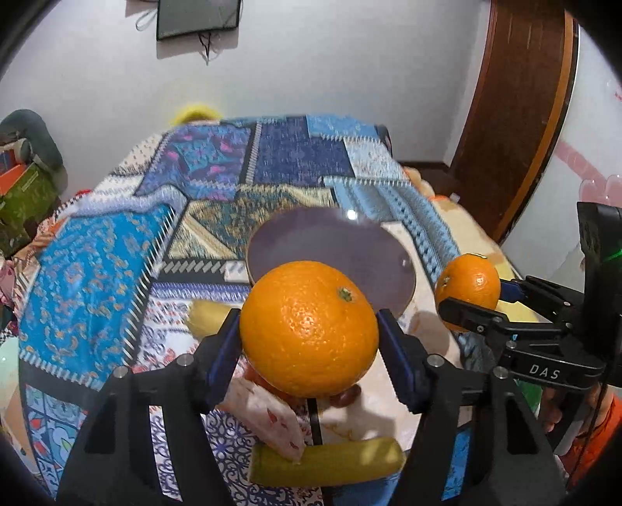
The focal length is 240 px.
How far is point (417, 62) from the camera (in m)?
1.140
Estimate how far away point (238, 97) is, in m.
1.029
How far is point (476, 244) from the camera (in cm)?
34.7
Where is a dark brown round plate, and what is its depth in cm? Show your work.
Location: (342, 239)
Opposite edges: (253, 234), (415, 273)
Apparent size = sqrt((415 - 253)**2 + (273 - 234)**2) = 167 px
True size ~ 19.5 cm
Distance from the camera = focal length * true size / apparent size = 240 * 19.5 / 167 = 28.0 cm
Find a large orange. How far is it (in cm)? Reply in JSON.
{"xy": [307, 324], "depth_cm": 8.6}
